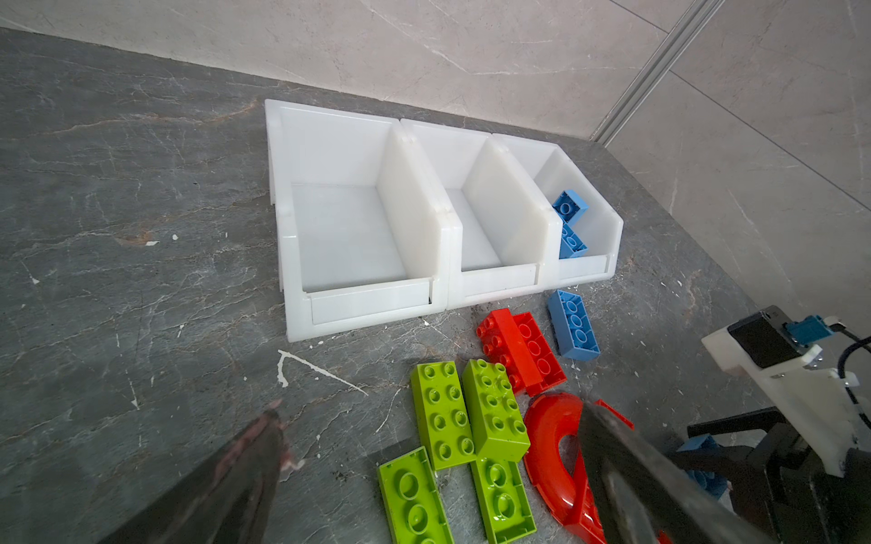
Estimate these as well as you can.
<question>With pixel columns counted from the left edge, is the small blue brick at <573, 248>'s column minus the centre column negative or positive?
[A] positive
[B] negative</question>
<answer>A</answer>
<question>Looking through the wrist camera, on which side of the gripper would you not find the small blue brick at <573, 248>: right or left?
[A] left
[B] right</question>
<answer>A</answer>
